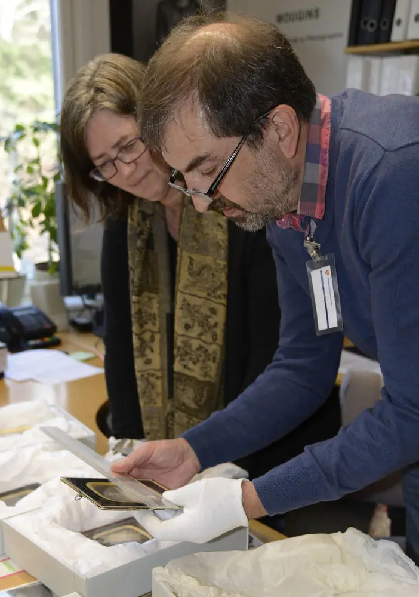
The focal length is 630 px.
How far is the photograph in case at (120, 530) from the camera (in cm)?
95.9
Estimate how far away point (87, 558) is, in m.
0.94
